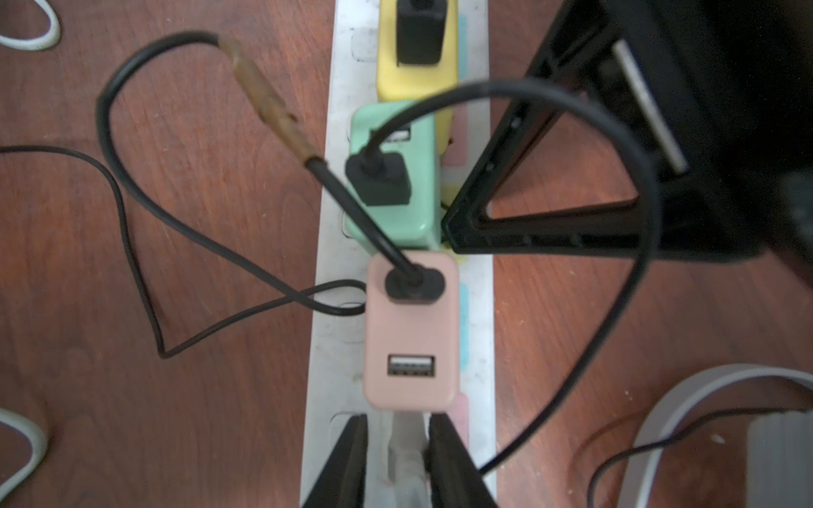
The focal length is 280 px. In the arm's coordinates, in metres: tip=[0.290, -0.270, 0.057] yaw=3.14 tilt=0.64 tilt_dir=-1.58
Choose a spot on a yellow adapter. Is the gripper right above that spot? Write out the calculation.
Yellow adapter: at (405, 81)
Going straight down, the gripper lands at: (402, 378)
Error right in the picture ≈ 0.002 m
Error up in the picture ≈ 0.098 m
Picture right, in the arm's axes = (cos(yaw), sin(yaw)) = (cos(3.14), sin(3.14)) = (-1.000, 0.002)
Picture up, in the arm's axes = (-sin(yaw), cos(yaw)) = (-0.002, -1.000)
Move = error right * picture right + error up * picture up = 0.002 * (-1.000, 0.002) + 0.098 * (-0.002, -1.000) = (-0.002, -0.098) m
Goal = tip + move = (0.290, -0.270) + (-0.002, -0.098) = (0.288, -0.368) m
Length of the move = sqrt((-0.002)^2 + (-0.098)^2) = 0.098 m
Lined up (within 0.02 m)? 0.098 >= 0.02, so no
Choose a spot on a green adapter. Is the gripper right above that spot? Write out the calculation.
Green adapter: at (418, 216)
Going straight down, the gripper lands at: (402, 378)
Error right in the picture ≈ 0.005 m
Error up in the picture ≈ 0.057 m
Picture right, in the arm's axes = (cos(yaw), sin(yaw)) = (cos(3.14), sin(3.14)) = (-1.000, 0.002)
Picture up, in the arm's axes = (-sin(yaw), cos(yaw)) = (-0.002, -1.000)
Move = error right * picture right + error up * picture up = 0.005 * (-1.000, 0.002) + 0.057 * (-0.002, -1.000) = (-0.005, -0.057) m
Goal = tip + move = (0.290, -0.270) + (-0.005, -0.057) = (0.285, -0.327) m
Length of the move = sqrt((-0.005)^2 + (-0.057)^2) = 0.057 m
Lined up (within 0.02 m)? 0.057 >= 0.02, so no
